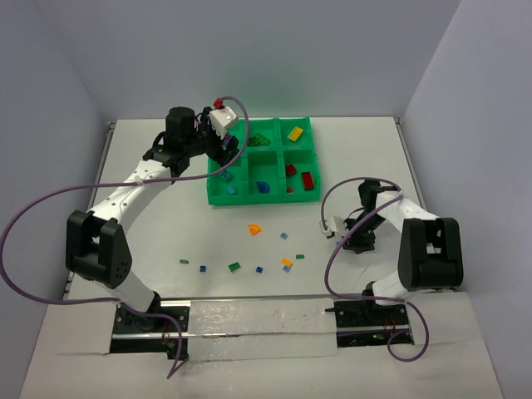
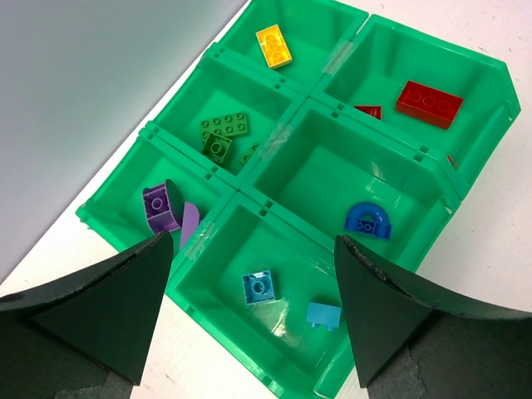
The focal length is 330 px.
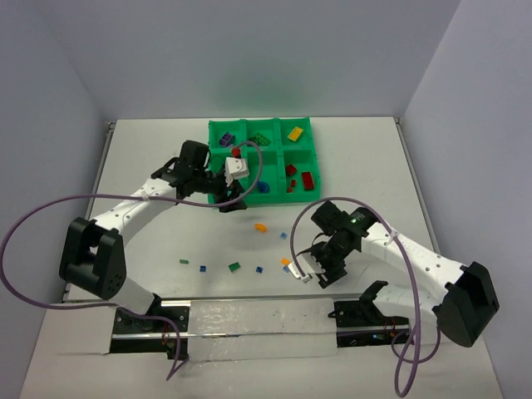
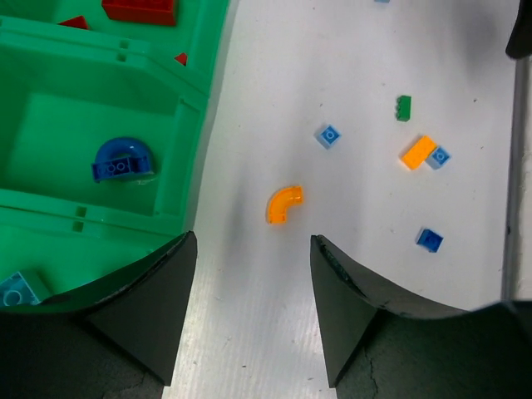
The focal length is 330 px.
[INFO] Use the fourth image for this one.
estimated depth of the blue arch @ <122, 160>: 11 inches
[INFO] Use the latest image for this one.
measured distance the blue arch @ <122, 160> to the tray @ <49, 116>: 4 inches
